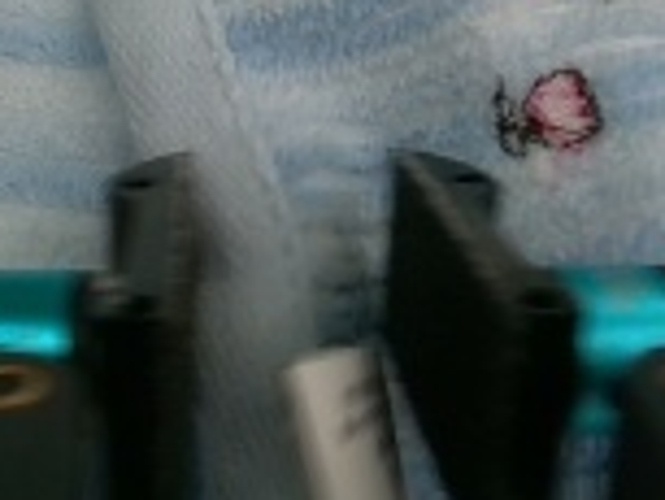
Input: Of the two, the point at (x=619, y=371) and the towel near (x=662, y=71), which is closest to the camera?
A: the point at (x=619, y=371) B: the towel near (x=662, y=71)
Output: A: the point at (x=619, y=371)
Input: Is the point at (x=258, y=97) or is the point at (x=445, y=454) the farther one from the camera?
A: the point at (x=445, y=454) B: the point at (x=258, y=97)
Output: B: the point at (x=258, y=97)
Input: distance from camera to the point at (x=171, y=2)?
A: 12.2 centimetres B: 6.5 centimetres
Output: A: 12.2 centimetres
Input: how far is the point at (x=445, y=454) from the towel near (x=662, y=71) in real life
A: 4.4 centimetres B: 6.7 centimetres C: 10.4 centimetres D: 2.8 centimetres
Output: B: 6.7 centimetres
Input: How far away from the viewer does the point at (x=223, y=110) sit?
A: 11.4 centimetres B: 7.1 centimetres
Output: A: 11.4 centimetres
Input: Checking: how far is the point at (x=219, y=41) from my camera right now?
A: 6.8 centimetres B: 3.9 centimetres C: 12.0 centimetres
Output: C: 12.0 centimetres
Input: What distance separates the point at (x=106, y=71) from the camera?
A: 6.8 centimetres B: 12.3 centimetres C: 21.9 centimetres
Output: B: 12.3 centimetres
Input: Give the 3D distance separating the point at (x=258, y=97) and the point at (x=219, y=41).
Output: 1.0 centimetres
